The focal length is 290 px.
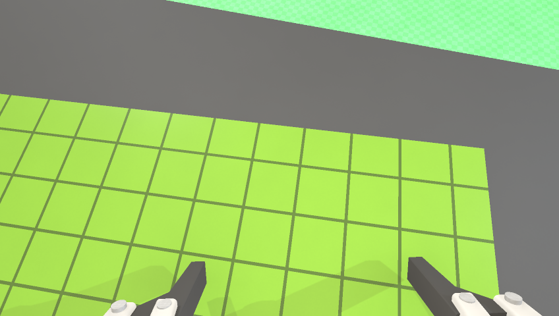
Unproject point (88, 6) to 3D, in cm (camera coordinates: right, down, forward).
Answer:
(-13.2, -10.5, 19.9)

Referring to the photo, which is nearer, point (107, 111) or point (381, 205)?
point (381, 205)

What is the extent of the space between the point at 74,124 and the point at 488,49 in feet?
4.36

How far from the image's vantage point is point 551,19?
1108mm

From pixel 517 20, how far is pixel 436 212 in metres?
1.40

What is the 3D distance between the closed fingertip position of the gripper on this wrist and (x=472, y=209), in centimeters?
8.7

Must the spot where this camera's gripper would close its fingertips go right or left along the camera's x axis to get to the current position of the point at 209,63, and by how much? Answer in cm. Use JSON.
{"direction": "left", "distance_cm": 5.5}

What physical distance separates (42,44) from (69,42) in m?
0.02

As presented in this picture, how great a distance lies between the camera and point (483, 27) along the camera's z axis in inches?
43.64

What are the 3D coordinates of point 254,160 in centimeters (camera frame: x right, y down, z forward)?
(-1.3, 0.1, 15.4)

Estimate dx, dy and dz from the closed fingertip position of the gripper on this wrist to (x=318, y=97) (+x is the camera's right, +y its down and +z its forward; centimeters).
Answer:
(1.1, -8.4, 3.9)

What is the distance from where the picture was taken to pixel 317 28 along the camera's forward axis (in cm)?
18.4

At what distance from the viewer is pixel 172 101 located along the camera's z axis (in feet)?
0.56

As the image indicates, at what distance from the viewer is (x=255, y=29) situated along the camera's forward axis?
0.19 meters

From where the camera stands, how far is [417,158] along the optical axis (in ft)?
0.49

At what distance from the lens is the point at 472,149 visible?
0.495ft

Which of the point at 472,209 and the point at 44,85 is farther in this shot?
the point at 44,85

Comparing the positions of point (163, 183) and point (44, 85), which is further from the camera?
point (44, 85)

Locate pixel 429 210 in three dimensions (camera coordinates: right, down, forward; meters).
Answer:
(0.073, 0.026, 0.141)

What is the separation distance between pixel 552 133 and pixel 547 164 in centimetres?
1.9

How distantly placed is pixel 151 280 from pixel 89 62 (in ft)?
0.46

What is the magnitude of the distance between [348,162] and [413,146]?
0.118 feet

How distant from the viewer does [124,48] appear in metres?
0.18

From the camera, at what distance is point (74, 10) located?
0.20 m
